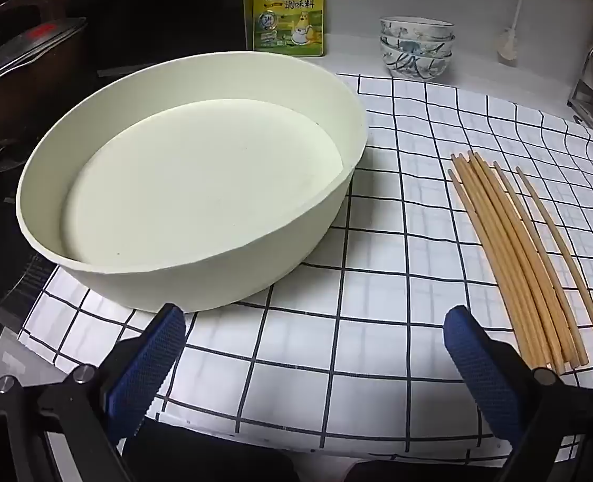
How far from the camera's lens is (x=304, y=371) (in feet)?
0.601

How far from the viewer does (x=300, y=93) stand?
0.307 m

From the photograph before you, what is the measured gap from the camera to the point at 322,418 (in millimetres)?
163

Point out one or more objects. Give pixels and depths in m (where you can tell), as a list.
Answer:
- large empty cream basin (189, 179): 0.262 m
- lidded pot (26, 74)

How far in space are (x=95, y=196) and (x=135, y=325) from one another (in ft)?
0.433

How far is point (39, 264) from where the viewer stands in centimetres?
22.9

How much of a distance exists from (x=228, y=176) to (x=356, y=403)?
0.650 feet

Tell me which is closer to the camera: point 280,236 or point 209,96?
point 280,236

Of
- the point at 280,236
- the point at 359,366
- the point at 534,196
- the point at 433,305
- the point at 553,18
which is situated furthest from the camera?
the point at 553,18

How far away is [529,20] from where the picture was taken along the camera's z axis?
1.234 ft

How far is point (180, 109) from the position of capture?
0.339 metres

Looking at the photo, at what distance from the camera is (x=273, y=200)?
0.800ft

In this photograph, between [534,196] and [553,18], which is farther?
[553,18]

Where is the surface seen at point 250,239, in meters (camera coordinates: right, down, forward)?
(-0.021, -0.001, 0.148)

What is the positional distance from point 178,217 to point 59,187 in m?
0.140

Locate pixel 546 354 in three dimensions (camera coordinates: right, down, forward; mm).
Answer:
(178, 87, 171)

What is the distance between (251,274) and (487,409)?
132 mm

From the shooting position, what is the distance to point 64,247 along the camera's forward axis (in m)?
0.214
